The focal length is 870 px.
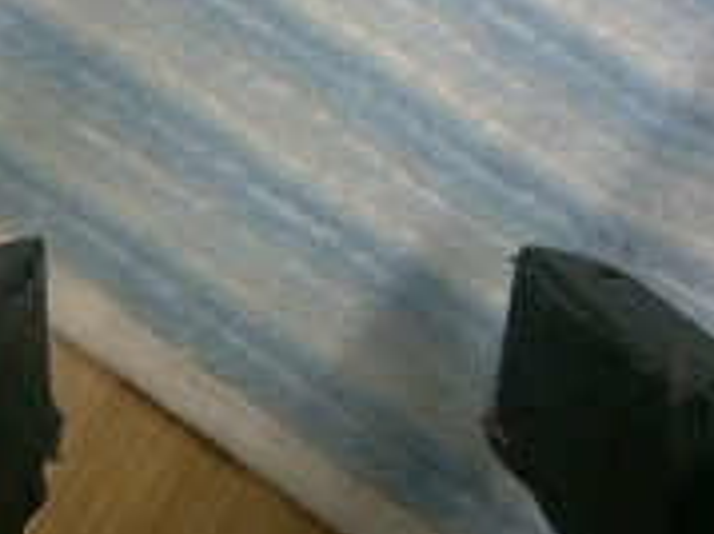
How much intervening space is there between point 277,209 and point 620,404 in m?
0.058

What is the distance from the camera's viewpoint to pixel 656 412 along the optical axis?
0.078 m

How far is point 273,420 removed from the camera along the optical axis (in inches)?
4.88

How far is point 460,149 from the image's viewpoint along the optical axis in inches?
5.01

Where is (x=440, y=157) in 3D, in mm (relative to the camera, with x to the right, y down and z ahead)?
(11, -15, 127)

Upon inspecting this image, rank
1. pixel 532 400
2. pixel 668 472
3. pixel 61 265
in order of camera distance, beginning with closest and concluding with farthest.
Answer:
1. pixel 668 472
2. pixel 532 400
3. pixel 61 265

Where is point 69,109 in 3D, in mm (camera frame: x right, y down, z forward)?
(-42, -23, 121)

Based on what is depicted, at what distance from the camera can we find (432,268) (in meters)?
0.127

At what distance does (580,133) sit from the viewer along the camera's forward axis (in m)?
0.129

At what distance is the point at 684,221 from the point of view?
13.0 cm

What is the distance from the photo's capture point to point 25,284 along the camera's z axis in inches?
3.29

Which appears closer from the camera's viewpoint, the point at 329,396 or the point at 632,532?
the point at 632,532

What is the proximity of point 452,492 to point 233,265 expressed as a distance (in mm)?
45

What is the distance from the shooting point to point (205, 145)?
123 mm

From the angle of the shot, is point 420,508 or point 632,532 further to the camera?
point 420,508

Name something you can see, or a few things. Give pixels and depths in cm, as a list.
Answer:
- white hem (193, 380): 12.3 cm

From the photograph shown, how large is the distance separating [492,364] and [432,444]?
0.014 m
